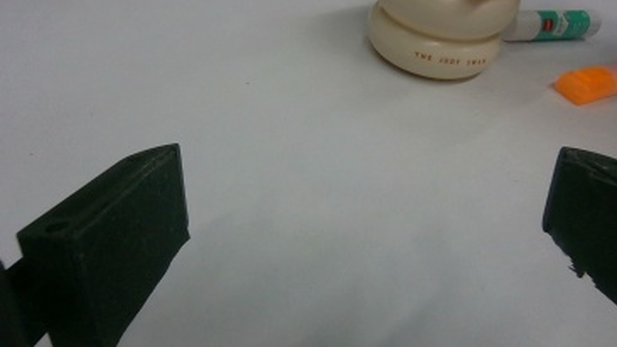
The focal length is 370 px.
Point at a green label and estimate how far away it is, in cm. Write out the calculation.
Location: (565, 24)
Opposite edges: (563, 12), (563, 39)
Apparent size = 39 - 12 = 27 px
Physical size ≈ 2.4 cm
Depth = focal length * physical size / apparent size = 370 * 2.4 / 27 = 32.9 cm
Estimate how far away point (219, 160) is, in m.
0.194
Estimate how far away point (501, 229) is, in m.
0.183
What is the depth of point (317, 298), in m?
0.149
